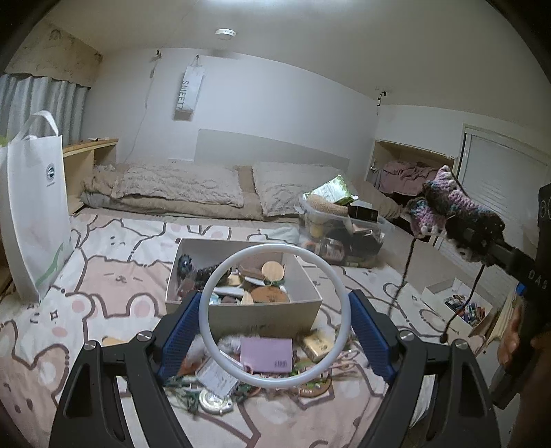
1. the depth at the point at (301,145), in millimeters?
1437 millimeters
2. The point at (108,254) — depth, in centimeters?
53.1 centimeters
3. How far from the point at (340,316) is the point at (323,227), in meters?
0.345 meters
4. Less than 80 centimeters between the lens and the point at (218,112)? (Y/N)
N
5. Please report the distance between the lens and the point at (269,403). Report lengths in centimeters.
28.8 centimeters
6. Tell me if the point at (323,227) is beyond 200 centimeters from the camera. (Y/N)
N
